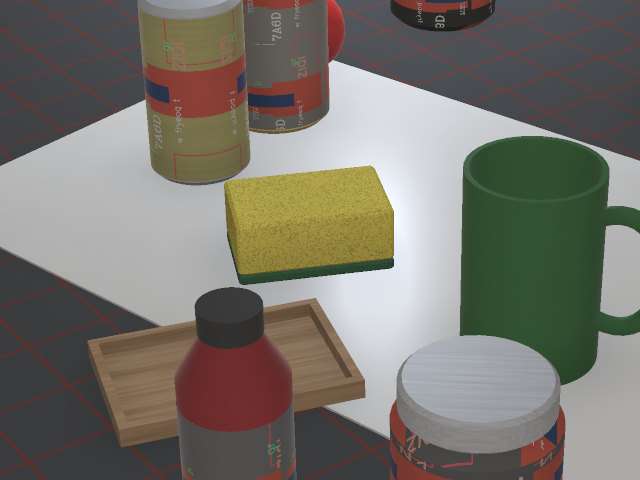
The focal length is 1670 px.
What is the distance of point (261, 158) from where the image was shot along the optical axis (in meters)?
1.114

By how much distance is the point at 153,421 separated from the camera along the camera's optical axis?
839mm

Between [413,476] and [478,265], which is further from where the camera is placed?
[478,265]

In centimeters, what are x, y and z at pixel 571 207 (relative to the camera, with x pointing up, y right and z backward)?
(1.6, 12.4, -82.4)

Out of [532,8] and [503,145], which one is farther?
[532,8]

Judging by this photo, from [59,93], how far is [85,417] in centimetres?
41.0

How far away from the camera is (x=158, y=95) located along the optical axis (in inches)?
41.56

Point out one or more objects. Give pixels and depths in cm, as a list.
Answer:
- sponge (309, 225): 96.0 cm
- can (195, 88): 104.5 cm

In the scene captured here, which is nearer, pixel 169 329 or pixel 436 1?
pixel 169 329

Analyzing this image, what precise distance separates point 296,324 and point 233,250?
8.0cm

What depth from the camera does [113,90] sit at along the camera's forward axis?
3.999 feet

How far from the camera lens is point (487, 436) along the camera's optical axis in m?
0.631

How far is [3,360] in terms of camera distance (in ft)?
2.996

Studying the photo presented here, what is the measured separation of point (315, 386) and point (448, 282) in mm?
142

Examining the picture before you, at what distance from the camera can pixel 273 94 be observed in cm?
112.7

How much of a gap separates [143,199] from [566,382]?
0.325 metres

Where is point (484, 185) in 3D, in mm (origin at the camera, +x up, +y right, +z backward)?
(29, 87, -884)

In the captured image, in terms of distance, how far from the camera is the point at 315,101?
3.750 ft
